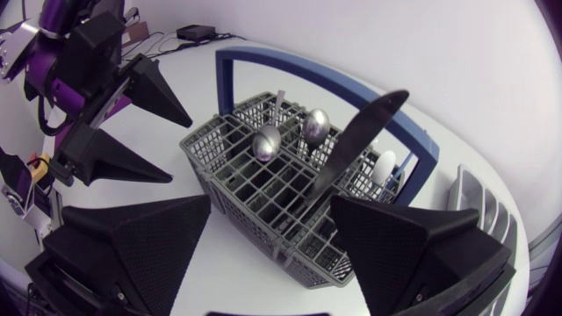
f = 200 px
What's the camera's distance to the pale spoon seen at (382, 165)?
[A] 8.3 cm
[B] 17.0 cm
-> B
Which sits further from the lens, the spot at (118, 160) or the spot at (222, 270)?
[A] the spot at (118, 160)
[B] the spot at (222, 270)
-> B
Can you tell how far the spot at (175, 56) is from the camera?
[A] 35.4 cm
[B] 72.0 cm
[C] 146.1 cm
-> B
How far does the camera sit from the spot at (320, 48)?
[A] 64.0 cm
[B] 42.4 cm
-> A
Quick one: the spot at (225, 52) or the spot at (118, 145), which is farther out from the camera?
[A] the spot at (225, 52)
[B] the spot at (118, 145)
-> A
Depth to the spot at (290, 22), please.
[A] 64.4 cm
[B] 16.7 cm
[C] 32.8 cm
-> A
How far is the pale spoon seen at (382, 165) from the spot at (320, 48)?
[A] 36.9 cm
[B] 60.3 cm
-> B
